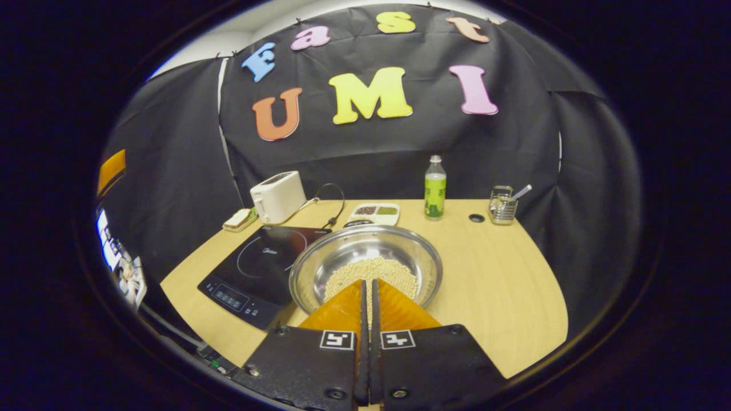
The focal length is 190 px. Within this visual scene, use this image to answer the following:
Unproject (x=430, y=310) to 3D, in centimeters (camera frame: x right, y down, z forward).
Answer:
(11.4, 20.4, 26.7)

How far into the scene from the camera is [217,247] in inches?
19.59

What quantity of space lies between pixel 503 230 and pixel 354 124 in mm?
750

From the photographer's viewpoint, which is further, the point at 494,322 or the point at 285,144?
the point at 285,144

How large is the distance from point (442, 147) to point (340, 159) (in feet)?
1.52

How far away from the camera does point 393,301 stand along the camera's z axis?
0.348 ft

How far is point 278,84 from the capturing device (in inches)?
25.11

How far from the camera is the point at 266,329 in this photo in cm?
20.4

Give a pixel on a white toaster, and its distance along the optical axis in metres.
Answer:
[278, 196], 0.605 metres

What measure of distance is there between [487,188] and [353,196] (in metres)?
0.65

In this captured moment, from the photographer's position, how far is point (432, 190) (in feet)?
1.66

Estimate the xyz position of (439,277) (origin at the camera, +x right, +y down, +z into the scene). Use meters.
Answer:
(0.118, 0.125, 0.264)

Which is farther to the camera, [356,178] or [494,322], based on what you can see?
[356,178]

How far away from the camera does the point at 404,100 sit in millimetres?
647

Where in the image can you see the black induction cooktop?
(263, 260)

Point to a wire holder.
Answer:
(501, 206)

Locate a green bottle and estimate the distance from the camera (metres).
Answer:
(434, 189), 0.498 metres

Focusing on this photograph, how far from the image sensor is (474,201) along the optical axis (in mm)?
620

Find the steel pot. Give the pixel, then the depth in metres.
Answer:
(366, 263), 0.388 metres

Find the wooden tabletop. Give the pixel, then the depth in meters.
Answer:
(503,274), 0.292 meters

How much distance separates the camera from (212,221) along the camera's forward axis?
793 millimetres

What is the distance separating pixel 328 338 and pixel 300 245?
40.0cm

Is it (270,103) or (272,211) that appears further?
(270,103)
